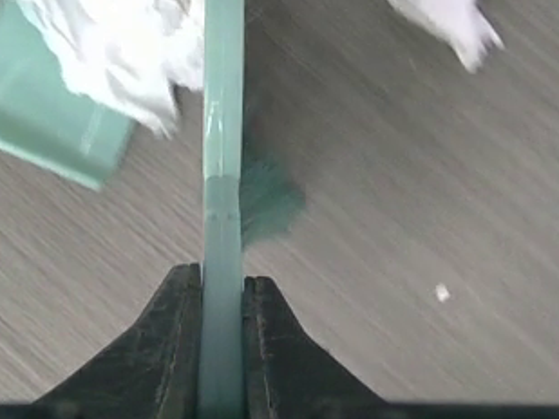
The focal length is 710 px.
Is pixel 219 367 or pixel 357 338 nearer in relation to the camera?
pixel 219 367

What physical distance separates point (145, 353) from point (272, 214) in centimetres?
20.3

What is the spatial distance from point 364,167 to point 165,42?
94 mm

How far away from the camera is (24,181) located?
311 millimetres

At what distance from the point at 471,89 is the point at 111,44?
0.470 ft

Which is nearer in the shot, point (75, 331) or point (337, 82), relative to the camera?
point (337, 82)

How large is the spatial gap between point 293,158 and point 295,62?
0.04 metres

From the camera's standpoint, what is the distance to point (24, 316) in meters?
0.33

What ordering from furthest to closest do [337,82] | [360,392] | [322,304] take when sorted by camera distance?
[322,304]
[337,82]
[360,392]

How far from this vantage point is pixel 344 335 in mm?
309

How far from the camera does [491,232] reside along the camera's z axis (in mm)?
292

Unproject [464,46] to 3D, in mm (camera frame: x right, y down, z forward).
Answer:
(70, -63, 274)

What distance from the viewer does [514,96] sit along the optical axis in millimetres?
279

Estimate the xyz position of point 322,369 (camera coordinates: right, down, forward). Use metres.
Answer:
(0.006, 0.021, 0.094)

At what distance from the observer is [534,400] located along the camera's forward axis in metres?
0.31

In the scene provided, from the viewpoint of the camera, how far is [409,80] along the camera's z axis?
0.28 metres

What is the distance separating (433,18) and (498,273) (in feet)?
0.35

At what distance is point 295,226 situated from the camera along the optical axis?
0.986 ft

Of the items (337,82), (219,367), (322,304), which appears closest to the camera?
(219,367)

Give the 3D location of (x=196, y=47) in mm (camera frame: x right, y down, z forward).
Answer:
(-33, -63, 275)

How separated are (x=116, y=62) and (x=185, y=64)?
0.095ft

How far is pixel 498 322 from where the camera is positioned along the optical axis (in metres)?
0.30

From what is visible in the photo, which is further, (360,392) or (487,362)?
(487,362)
